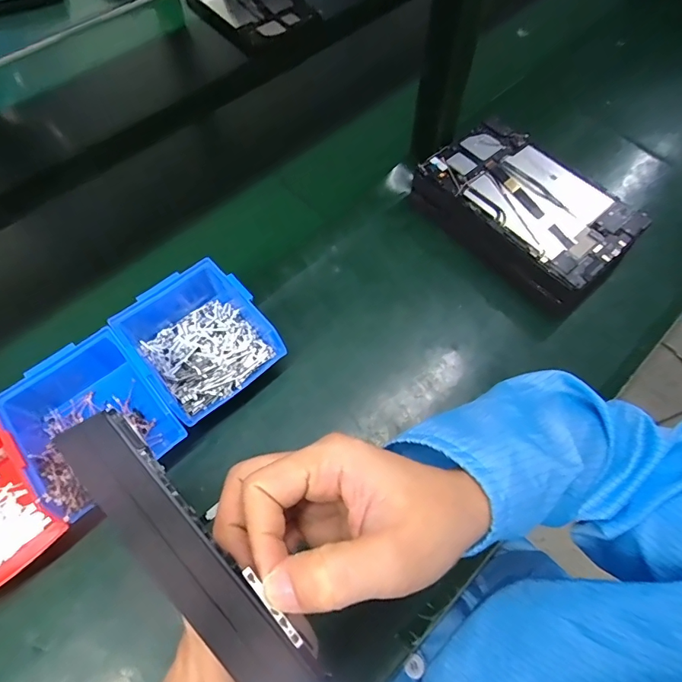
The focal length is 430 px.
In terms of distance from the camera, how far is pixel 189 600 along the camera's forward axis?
0.172m

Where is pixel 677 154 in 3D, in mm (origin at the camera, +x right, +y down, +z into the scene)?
(466, -258, 597)

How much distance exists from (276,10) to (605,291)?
74.8 cm

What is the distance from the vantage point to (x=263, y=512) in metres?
0.198

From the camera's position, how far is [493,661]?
357 millimetres

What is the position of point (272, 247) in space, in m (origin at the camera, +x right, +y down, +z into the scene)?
(-0.089, -0.122, 0.566)

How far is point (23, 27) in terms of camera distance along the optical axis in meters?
0.801

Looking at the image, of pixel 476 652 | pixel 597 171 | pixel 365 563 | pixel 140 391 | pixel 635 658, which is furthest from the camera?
pixel 597 171

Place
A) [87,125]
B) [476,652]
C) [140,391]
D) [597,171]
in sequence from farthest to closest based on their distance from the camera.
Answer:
1. [87,125]
2. [597,171]
3. [140,391]
4. [476,652]

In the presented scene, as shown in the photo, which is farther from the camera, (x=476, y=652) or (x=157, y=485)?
(x=476, y=652)

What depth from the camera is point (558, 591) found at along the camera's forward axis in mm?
334

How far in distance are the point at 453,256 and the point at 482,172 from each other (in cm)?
10.3

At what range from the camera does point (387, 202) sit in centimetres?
57.8

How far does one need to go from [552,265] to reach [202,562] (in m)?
0.440

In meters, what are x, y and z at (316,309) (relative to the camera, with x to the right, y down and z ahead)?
(-0.029, -0.036, 0.502)

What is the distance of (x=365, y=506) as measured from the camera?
0.203 metres

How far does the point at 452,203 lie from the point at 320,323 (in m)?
0.212

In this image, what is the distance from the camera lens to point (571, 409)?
1.114 ft

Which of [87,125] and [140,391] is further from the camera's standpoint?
[87,125]

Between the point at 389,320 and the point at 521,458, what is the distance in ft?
0.855

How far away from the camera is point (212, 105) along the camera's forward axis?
2.426 feet

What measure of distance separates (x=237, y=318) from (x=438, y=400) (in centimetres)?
23.6

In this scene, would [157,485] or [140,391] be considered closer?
[157,485]
